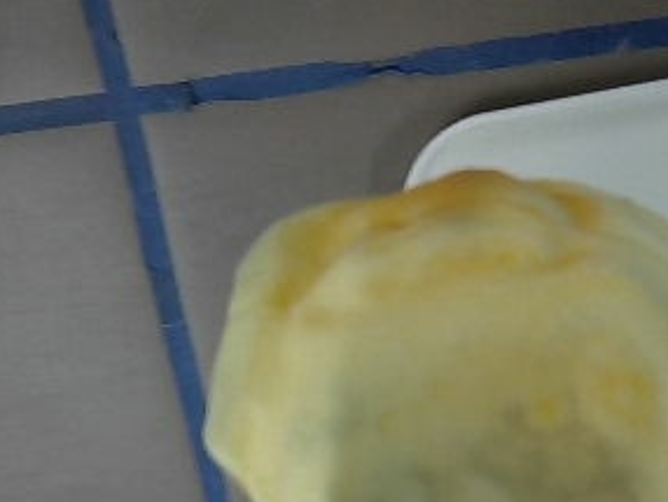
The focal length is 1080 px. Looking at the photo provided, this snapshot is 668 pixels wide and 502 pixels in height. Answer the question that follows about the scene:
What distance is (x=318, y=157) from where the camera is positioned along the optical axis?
1.281 ft

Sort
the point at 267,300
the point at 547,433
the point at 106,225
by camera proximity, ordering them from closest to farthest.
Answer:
the point at 547,433
the point at 267,300
the point at 106,225

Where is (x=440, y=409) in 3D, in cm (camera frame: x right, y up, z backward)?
(1.3, -2.0, -13.2)

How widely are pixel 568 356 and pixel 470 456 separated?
0.017m

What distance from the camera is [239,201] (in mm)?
398

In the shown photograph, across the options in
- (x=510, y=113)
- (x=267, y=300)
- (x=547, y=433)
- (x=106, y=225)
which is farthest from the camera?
(x=106, y=225)

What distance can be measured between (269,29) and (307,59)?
0.053 ft

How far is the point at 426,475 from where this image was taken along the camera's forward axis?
132 millimetres

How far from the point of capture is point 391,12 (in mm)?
371

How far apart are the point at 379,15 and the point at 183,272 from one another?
0.393 ft

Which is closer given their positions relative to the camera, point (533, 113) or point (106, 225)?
point (533, 113)

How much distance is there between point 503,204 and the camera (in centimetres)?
14.2

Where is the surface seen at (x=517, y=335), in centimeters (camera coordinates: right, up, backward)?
(2.3, -1.0, -13.3)

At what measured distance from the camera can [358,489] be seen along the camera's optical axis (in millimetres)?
133

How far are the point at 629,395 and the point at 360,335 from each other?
0.034m

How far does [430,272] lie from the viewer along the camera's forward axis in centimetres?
13.6

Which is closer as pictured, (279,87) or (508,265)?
(508,265)

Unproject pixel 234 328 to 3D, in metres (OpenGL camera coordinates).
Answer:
(-0.015, -0.012, -0.165)

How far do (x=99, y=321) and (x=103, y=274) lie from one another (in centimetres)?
1.9

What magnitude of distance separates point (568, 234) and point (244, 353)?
50 mm

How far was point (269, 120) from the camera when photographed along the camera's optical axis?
1.271ft

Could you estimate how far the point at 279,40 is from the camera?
0.378 meters

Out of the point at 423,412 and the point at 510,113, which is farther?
the point at 510,113
